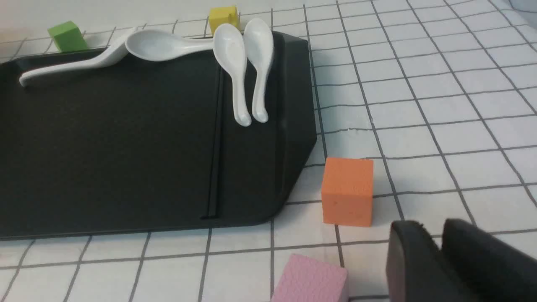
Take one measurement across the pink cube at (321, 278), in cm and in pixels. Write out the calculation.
Real size ≈ 3.9 cm
Opposite edges: (280, 278), (347, 278)
Size in the image = 347 − 280 = 67 px
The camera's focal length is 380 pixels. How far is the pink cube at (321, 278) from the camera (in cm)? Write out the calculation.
Distance = focal length × real size ÷ size in the image = 380 × 3.9 ÷ 67 = 22.1 cm
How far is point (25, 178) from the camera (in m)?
0.351
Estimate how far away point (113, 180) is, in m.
0.335
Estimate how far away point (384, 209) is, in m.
0.280
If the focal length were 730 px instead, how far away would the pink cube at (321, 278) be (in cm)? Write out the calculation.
Distance = focal length × real size ÷ size in the image = 730 × 3.9 ÷ 67 = 42.5 cm
